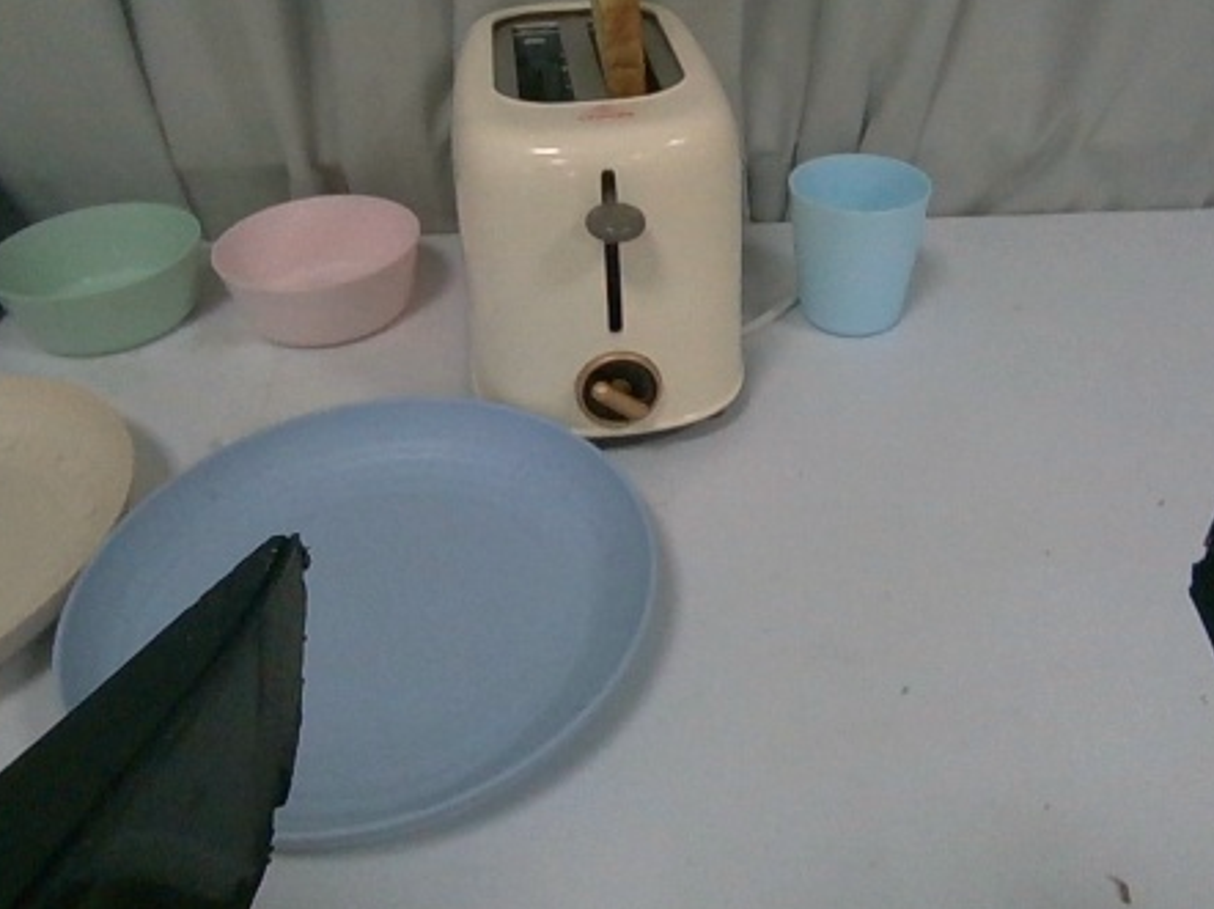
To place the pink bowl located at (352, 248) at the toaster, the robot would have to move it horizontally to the right in the image.
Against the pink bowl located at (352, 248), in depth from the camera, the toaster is closer.
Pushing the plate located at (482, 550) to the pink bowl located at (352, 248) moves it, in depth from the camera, farther
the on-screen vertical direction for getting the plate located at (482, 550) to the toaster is up
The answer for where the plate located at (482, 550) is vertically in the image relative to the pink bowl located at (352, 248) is down.
